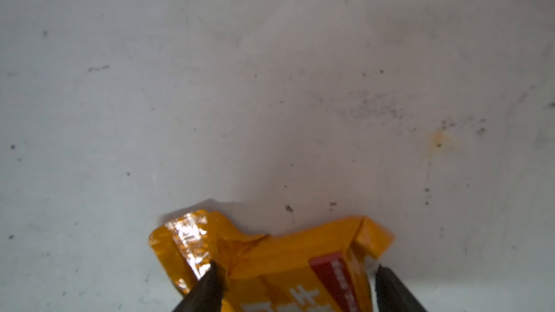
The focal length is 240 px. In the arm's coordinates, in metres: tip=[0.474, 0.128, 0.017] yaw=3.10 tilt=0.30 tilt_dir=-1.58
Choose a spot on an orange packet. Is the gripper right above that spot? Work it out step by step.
Orange packet: at (277, 262)
Spot straight below the gripper: (295, 283)
Error right in the image ≈ -0.006 m
Error up in the image ≈ 0.019 m
Image right, in the arm's axes = (cos(yaw), sin(yaw)) = (cos(3.10), sin(3.10)) = (-0.999, 0.042)
Image up, in the arm's axes = (-sin(yaw), cos(yaw)) = (-0.042, -0.999)
Move = error right × image right + error up × image up = -0.006 × (-0.999, 0.042) + 0.019 × (-0.042, -0.999) = (0.005, -0.019) m
New position = tip + move = (0.474, 0.128) + (0.005, -0.019) = (0.479, 0.109) m
Length of the move = √(0.005² + (-0.019)²) = 0.01965 m
Lined up (within 0.02 m)? 0.01965 < 0.02, so yes
